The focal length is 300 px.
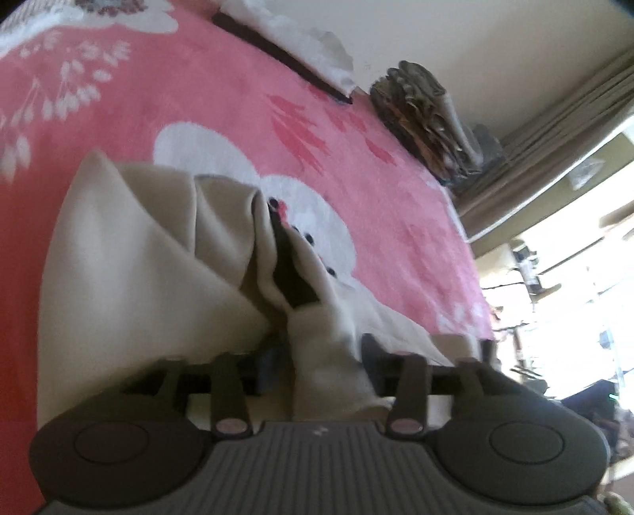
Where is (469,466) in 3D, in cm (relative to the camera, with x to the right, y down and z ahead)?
(2.9, 3.8, 4.3)

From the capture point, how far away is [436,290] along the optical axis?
0.345m

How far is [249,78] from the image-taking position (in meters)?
0.293

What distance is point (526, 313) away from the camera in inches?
62.55

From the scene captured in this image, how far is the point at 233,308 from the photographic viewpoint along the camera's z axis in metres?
0.123

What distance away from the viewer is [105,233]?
0.090 metres

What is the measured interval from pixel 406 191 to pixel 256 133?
0.280 m

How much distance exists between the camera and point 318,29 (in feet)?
1.499

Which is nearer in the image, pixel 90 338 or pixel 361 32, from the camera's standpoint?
pixel 90 338

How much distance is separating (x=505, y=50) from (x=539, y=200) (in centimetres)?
92.0

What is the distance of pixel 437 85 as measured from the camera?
49.6 centimetres

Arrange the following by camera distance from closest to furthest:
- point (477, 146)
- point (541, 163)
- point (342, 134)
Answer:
point (342, 134), point (477, 146), point (541, 163)

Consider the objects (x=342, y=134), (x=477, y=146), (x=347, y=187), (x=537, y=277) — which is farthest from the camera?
(x=537, y=277)

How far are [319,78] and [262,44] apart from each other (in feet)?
0.385

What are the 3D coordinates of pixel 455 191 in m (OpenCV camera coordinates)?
(0.772, -0.455, 1.509)

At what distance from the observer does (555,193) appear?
1332mm

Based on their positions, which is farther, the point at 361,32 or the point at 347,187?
the point at 361,32

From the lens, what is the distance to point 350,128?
426 millimetres

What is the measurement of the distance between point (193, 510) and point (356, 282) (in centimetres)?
21.9

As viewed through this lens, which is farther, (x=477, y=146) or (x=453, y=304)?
(x=477, y=146)

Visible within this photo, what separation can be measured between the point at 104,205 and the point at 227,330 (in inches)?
2.91

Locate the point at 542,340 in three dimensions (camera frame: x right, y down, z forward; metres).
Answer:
(2.273, 0.696, 2.319)

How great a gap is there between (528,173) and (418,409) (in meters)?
1.680
